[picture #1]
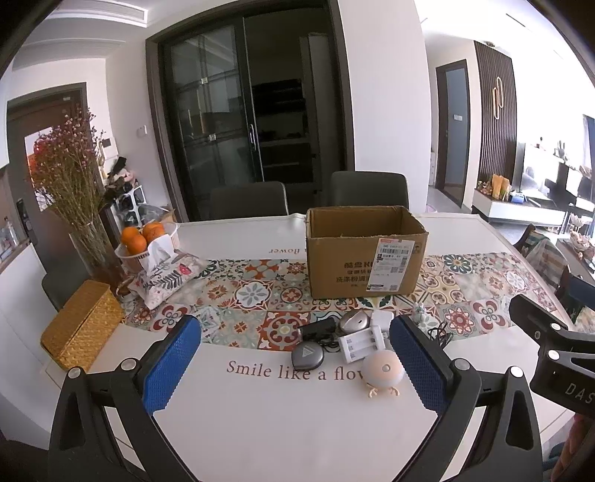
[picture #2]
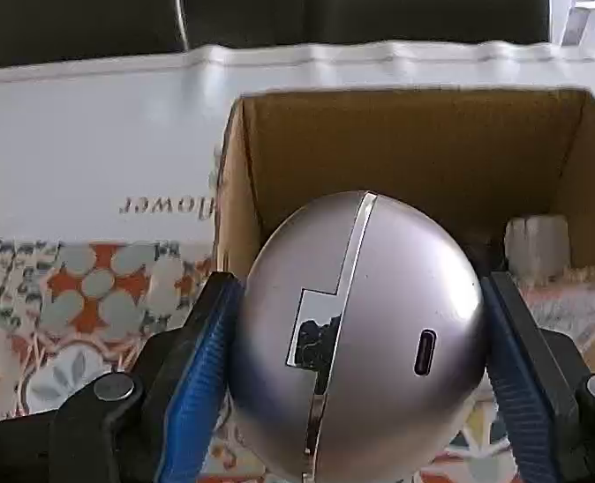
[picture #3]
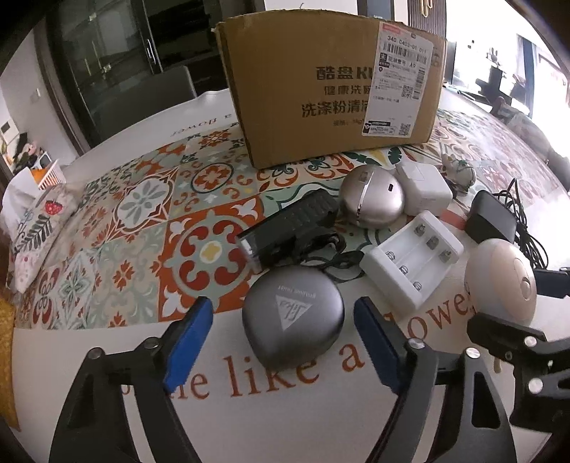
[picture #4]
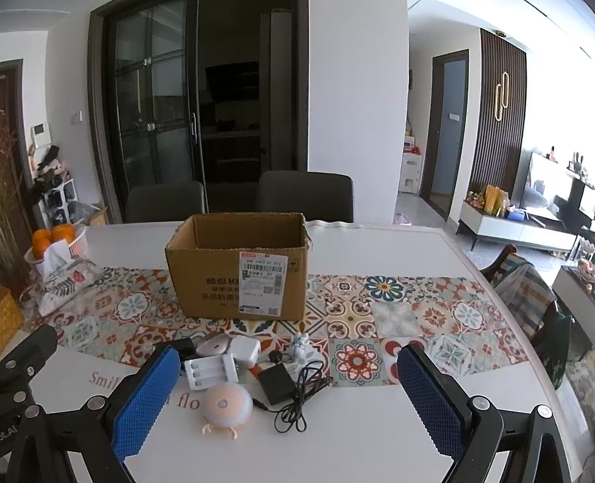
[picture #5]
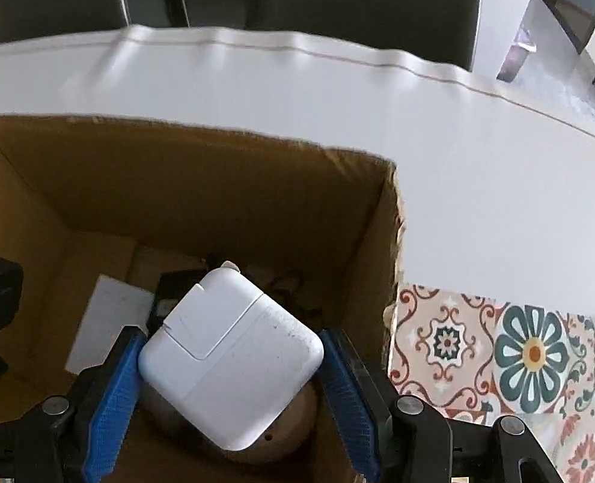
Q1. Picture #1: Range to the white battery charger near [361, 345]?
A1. about 35.9 centimetres

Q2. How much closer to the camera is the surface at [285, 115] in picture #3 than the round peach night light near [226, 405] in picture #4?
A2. 11.7 centimetres

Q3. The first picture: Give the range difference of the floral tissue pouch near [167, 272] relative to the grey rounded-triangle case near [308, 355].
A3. about 18.6 centimetres

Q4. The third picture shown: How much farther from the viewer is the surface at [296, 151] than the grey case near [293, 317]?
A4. about 10.4 centimetres

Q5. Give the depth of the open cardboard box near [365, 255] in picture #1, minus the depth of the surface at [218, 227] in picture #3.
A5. 23.7 centimetres

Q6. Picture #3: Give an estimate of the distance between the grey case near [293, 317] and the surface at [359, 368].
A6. about 5.4 centimetres

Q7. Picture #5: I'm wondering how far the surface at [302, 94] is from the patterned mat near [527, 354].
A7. about 33.5 centimetres

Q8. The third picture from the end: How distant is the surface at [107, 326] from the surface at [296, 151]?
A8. about 24.4 centimetres

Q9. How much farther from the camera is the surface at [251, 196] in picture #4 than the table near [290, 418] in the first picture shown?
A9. 288.3 centimetres

